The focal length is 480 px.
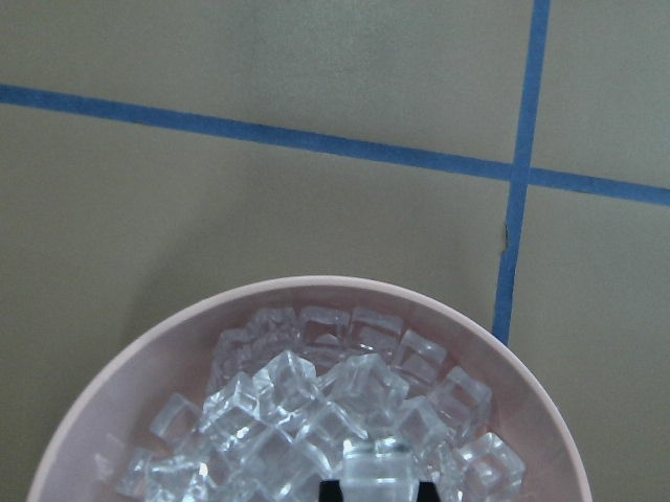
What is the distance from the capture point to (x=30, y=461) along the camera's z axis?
25.1cm

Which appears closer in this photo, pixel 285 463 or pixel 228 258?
pixel 285 463

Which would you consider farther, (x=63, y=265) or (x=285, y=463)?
(x=63, y=265)

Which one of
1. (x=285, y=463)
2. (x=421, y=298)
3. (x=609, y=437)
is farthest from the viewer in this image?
(x=609, y=437)

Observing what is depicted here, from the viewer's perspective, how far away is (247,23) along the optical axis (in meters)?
0.27

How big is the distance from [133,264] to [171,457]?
0.339ft

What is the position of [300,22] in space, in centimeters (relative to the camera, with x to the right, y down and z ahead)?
(-2.0, -12.7, 27.0)

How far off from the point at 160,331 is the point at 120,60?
0.17 meters

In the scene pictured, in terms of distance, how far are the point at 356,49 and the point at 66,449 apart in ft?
0.77

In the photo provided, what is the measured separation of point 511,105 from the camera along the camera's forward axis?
0.28 metres

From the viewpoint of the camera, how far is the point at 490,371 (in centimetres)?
19.6

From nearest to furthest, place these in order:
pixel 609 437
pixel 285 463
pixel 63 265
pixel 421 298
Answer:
pixel 421 298
pixel 285 463
pixel 63 265
pixel 609 437

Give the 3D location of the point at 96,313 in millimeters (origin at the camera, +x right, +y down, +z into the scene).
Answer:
(-127, 34, 256)

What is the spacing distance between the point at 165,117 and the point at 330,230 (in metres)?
0.11

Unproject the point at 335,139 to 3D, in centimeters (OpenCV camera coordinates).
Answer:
(0.0, -6.1, 26.9)

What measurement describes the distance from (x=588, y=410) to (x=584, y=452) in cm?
2.4

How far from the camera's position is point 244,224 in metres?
0.26

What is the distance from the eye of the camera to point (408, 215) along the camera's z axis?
0.890 ft

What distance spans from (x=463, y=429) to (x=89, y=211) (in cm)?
21.7

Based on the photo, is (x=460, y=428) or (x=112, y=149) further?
(x=112, y=149)

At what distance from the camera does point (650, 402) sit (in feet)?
0.92

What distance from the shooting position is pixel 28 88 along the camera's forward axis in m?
0.26

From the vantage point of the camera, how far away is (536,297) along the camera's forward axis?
276mm
